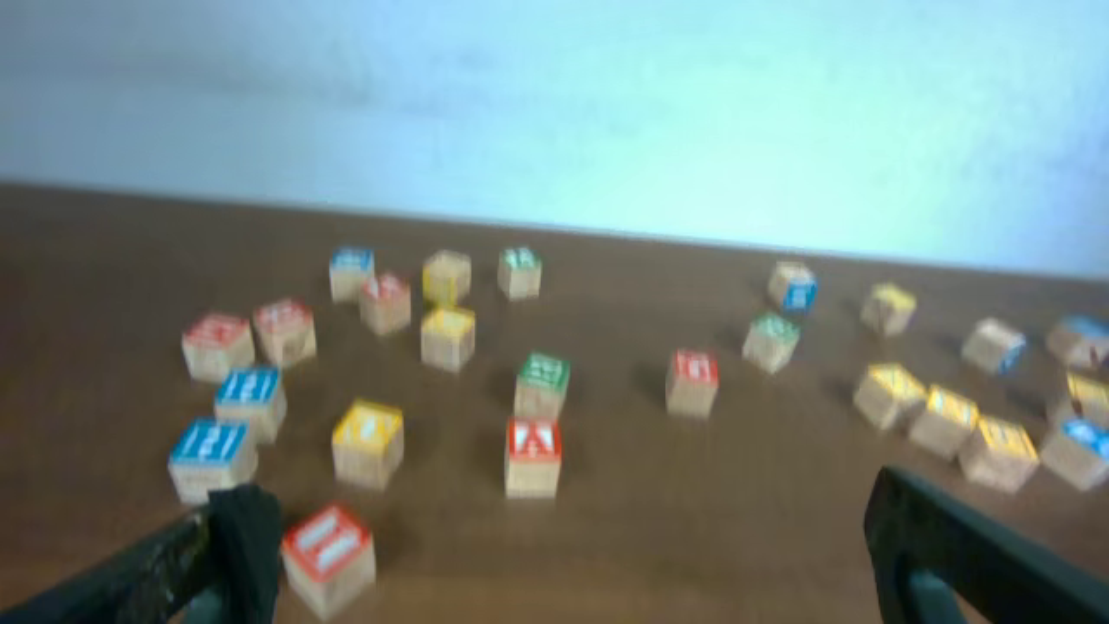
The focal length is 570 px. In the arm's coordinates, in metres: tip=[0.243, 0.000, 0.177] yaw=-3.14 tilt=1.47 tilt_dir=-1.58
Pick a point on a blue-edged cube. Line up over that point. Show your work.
Blue-edged cube: at (252, 404)
Where the gripper would land: below the picture
Error right in the picture ≈ -0.156 m
Error up in the picture ≈ 0.179 m
Picture right, in the arm's axes = (cos(yaw), sin(yaw)) = (cos(-3.14), sin(-3.14)) = (-1.000, -0.002)
Picture up, in the arm's axes = (-sin(yaw), cos(yaw)) = (0.002, -1.000)
Move = error right × picture right + error up × picture up = -0.156 × (-1.000, -0.002) + 0.179 × (0.002, -1.000) = (0.156, -0.179) m
Target = tip + move = (0.243, 0.000) + (0.156, -0.179) = (0.399, -0.179) m
Length of the move = √(0.156² + (-0.179)²) = 0.237 m
Lined up already (within 0.02 m)? 0.237 ≥ 0.02, so no
